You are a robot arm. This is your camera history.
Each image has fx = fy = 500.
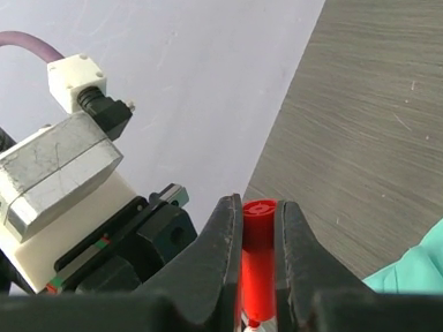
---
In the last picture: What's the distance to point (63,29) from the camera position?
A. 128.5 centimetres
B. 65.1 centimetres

B

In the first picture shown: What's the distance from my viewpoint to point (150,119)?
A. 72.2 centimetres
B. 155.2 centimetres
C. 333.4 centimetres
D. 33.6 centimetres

A

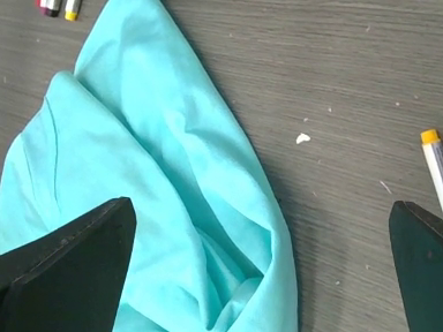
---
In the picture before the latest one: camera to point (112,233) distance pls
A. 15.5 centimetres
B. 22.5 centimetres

B

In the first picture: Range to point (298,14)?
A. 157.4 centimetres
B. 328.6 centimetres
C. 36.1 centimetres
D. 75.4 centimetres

D

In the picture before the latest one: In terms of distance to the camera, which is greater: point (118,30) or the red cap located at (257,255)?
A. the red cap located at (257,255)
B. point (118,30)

B

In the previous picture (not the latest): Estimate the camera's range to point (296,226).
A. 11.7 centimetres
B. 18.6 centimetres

A

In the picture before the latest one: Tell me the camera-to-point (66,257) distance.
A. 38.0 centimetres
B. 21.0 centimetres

B

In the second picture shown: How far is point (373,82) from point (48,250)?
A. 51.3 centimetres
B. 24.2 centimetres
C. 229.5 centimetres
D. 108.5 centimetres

B

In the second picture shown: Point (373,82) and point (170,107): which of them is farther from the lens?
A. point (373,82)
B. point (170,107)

B

